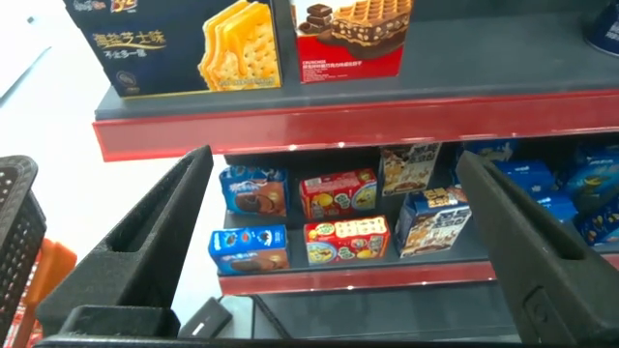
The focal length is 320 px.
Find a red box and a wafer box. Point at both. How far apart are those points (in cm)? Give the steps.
Red box: at (338, 193), depth ≈ 61.7 cm
Wafer box: at (351, 32), depth ≈ 27.2 cm
Gap in the image plane ≈ 15.5 cm
Depth gap = 61.7 − 27.2 = 34.5 cm
Distance = √(gap in the image plane² + depth gap²) = √(15.5² + 34.5²) = 37.8 cm
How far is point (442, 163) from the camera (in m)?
0.704
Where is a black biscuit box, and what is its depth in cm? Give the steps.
Pixel: (188, 46)
Opposite edges: (92, 48), (277, 48)
Size in pixels = 277 − 92 = 185 px
Actual size ≈ 15.7 cm
Distance = focal length × actual size / size in pixels = 320 × 15.7 / 185 = 27.2 cm
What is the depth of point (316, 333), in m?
0.914
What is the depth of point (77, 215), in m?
1.332
